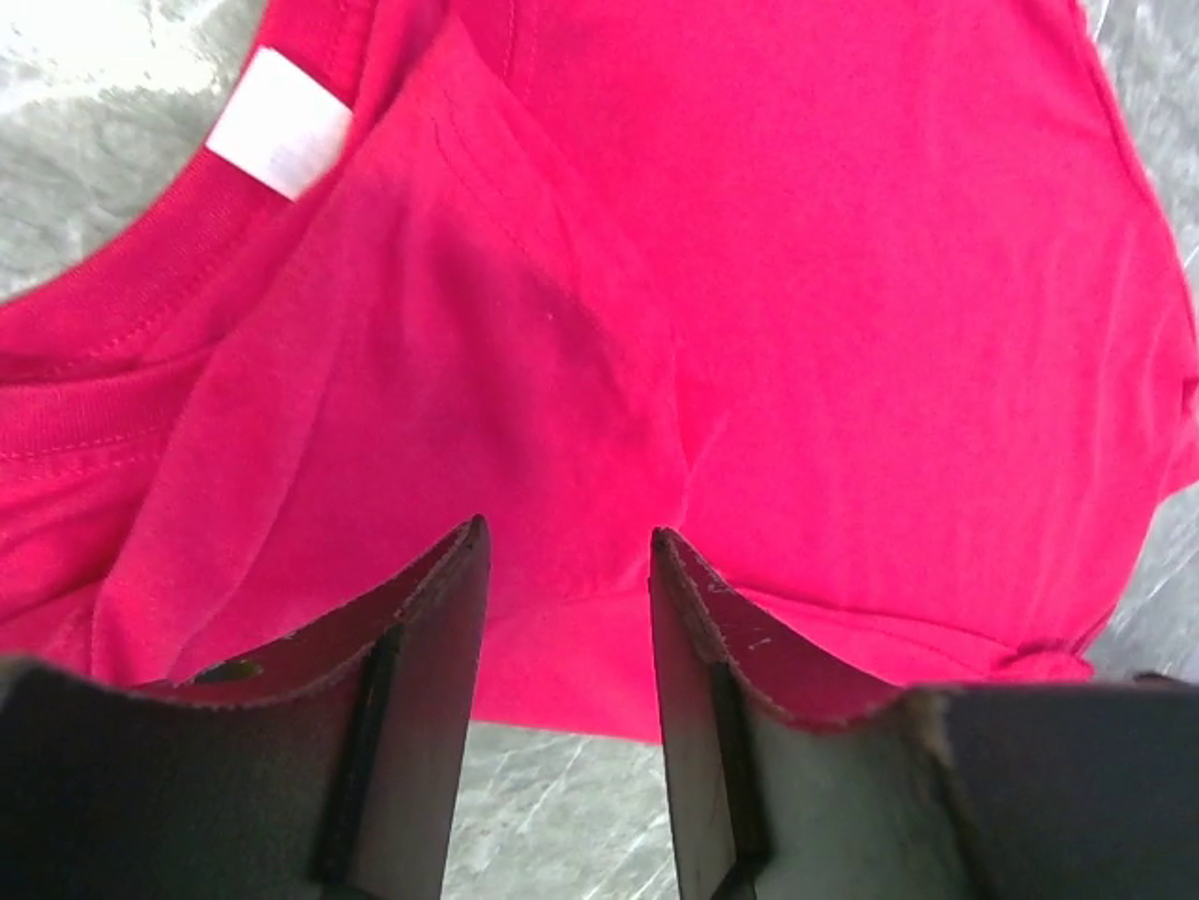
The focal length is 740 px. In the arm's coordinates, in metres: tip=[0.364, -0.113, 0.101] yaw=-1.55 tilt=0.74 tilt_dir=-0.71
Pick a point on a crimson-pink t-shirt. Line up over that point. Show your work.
Crimson-pink t-shirt: at (810, 289)
Going straight down, the gripper lands at: (437, 432)
Gap right in the image ≈ 0.148 m
Gap up in the image ≈ 0.032 m
Image right, in the arm's axes = (cos(yaw), sin(yaw)) = (cos(-1.55), sin(-1.55)) = (0.021, -1.000)
Image up, in the arm's axes = (-sin(yaw), cos(yaw)) = (1.000, 0.021)
Move = gap right × image right + gap up × image up = 0.148 × (0.021, -1.000) + 0.032 × (1.000, 0.021) = (0.035, -0.147) m
Goal = tip + move = (0.364, -0.113) + (0.035, -0.147) = (0.399, -0.260) m
Length of the move = √(0.035² + (-0.147)²) = 0.151 m
Already lined up (within 0.02 m)? 0.151 ≥ 0.02, so no
